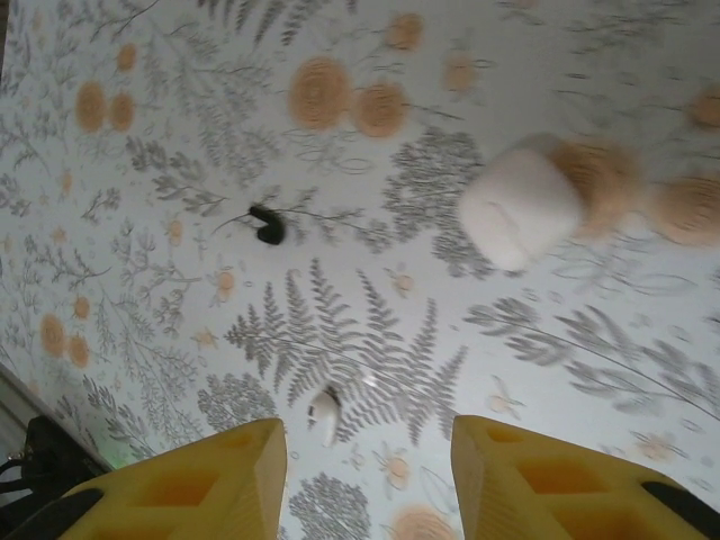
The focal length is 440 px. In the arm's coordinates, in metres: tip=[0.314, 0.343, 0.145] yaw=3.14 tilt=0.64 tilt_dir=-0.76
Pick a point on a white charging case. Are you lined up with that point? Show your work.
White charging case: pixel (516, 208)
Where the gripper would land, going straight down: (497, 339)
Gap right in the picture ≈ 0.014 m
Gap up in the picture ≈ 0.059 m
Picture right, in the arm's axes = (cos(yaw), sin(yaw)) = (cos(3.14), sin(3.14)) = (-1.000, 0.002)
Picture up, in the arm's axes = (-sin(yaw), cos(yaw)) = (-0.002, -1.000)
Move = gap right × picture right + gap up × picture up = 0.014 × (-1.000, 0.002) + 0.059 × (-0.002, -1.000) = (-0.014, -0.059) m
Target = tip + move = (0.314, 0.343) + (-0.014, -0.059) = (0.300, 0.284) m
Length of the move = √((-0.014)² + (-0.059)²) = 0.061 m
Lined up (within 0.02 m)? 0.061 ≥ 0.02, so no
